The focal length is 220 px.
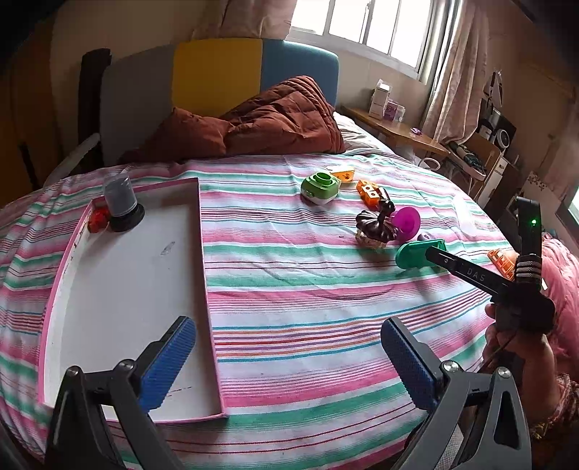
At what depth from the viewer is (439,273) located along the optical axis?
287 millimetres

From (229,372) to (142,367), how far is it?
0.365 ft

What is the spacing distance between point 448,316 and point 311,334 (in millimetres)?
194

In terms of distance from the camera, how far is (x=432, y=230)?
1.202ft

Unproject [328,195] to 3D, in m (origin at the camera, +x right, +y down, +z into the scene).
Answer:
(0.065, -0.089, 0.339)

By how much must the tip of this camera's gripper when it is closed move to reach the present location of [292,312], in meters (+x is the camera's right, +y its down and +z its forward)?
(0.006, 0.024, 0.080)

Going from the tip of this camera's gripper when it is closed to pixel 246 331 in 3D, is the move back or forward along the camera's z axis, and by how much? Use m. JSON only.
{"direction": "forward", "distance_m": 0.058}

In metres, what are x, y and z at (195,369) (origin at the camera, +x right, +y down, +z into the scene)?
(-0.075, 0.096, 0.154)

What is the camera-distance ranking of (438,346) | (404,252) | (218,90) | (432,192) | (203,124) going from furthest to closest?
(218,90) > (432,192) > (203,124) > (404,252) > (438,346)

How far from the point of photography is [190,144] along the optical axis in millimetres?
370

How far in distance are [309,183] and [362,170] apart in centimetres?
21.6

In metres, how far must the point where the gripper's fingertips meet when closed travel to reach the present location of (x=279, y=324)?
0.076

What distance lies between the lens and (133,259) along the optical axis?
0.712 feet

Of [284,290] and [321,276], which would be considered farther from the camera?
[321,276]

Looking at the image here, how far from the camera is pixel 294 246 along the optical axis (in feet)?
0.910

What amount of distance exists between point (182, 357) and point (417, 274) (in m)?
0.301

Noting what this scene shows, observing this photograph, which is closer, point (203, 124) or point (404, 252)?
point (404, 252)

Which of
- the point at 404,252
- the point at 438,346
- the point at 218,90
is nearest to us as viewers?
the point at 438,346

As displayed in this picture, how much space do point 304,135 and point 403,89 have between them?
4.561ft

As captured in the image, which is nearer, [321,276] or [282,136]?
[321,276]

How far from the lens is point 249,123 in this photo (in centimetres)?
42.3

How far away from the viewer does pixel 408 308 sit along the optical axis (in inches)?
9.17

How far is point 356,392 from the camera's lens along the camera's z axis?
0.520 feet

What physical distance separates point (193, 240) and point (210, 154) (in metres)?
0.237

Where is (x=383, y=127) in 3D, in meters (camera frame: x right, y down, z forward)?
(0.459, -0.598, 0.867)

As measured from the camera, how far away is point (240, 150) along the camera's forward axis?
0.418 meters

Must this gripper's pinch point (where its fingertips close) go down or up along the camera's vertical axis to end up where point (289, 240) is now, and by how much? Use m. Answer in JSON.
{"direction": "up", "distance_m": 0.050}
